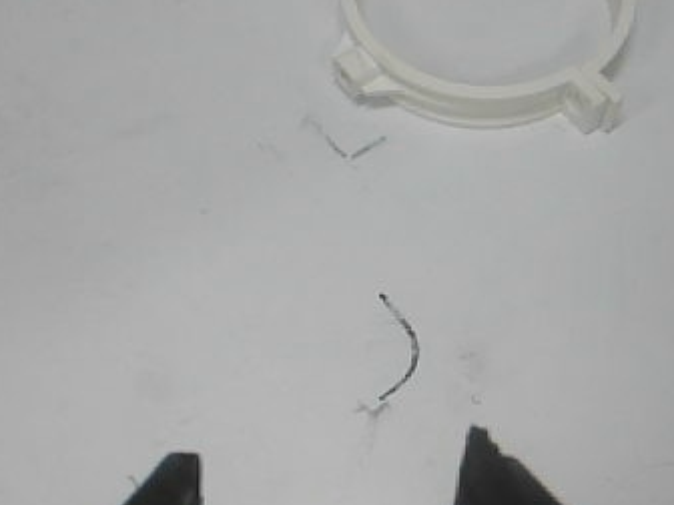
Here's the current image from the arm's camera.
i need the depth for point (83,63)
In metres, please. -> Roughly 0.424 m.
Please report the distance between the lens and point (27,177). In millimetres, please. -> Roughly 398 mm.
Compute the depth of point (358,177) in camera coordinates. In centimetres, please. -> Roughly 39.4 cm.
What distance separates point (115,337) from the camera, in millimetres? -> Roughly 365 mm.
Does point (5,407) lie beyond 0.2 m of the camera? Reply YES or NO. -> YES.
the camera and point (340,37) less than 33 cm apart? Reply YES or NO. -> NO.
